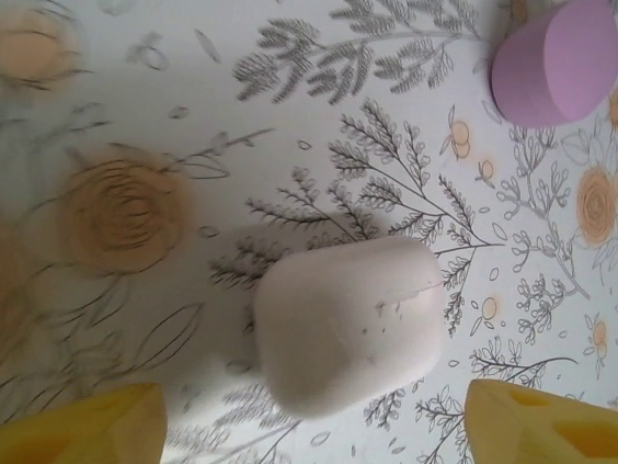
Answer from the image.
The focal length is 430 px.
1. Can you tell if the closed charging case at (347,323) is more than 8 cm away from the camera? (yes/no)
yes
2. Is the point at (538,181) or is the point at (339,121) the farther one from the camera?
the point at (538,181)
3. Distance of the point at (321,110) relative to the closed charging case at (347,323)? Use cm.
about 6.3 cm
